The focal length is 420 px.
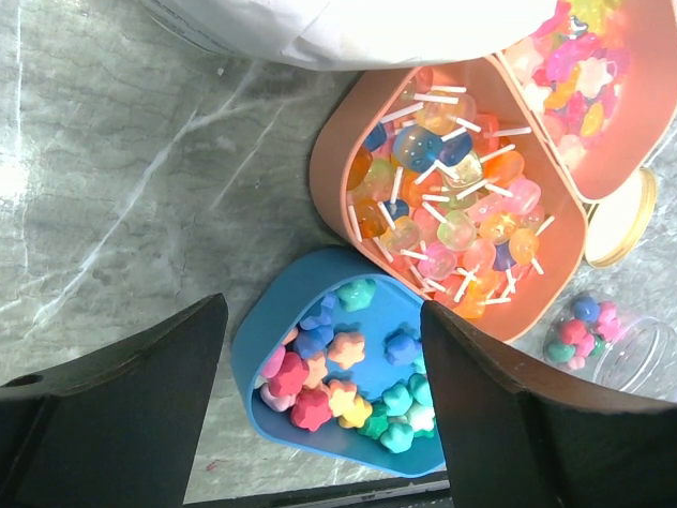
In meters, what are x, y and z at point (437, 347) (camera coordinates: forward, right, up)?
(0.125, 0.030, -0.028)

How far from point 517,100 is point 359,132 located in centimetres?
8.3

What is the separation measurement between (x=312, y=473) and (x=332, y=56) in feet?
0.969

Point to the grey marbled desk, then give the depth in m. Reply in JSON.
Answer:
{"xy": [125, 179], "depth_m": 0.171}

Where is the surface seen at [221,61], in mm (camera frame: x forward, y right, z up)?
(170, -48, 78)

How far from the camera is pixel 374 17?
0.262 ft

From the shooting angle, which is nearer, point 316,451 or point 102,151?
point 102,151

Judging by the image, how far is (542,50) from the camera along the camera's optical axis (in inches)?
8.45

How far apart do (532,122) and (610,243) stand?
218 mm

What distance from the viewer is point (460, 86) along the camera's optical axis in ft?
0.692

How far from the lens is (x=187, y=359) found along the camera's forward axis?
114 millimetres

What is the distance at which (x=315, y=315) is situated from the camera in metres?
0.213

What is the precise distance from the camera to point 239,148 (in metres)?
0.187

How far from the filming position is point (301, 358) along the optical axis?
22.4cm

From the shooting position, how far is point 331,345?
245 millimetres

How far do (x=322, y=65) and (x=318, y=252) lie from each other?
13.4cm

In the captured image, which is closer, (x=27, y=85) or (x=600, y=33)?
(x=27, y=85)
